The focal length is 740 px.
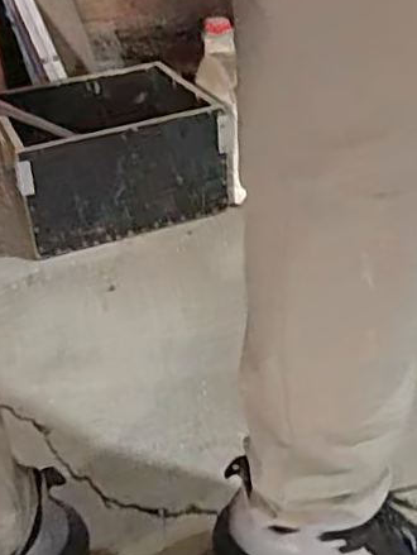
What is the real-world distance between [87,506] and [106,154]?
2.061ft

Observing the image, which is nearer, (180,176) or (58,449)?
(58,449)

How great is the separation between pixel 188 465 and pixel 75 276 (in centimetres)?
47.5

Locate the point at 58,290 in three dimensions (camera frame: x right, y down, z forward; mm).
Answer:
(-241, 20, 1178)

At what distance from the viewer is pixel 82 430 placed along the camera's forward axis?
2.912 feet

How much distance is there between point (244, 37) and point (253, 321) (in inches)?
8.48

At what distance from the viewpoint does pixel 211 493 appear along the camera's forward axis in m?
0.798

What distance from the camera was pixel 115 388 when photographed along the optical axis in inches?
37.86

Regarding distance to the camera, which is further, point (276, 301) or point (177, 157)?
point (177, 157)

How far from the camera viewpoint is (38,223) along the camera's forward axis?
3.935 feet

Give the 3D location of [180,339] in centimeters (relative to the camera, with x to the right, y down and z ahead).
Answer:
(-4.1, 8.6, 103.9)

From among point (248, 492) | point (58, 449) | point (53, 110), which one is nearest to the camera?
point (248, 492)

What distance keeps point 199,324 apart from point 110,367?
0.142m

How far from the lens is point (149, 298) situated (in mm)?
1139

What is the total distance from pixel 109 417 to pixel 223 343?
7.48 inches

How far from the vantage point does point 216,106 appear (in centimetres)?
127.1

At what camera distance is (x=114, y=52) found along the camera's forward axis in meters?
2.152

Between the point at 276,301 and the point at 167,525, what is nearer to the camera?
the point at 276,301

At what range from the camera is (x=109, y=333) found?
41.98 inches

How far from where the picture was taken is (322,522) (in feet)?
1.971

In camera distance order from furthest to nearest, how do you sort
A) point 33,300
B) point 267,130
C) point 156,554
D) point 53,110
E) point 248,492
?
point 53,110
point 33,300
point 156,554
point 248,492
point 267,130

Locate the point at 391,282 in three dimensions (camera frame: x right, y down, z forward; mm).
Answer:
(122, 3, 503)

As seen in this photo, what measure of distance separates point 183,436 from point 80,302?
35.2cm
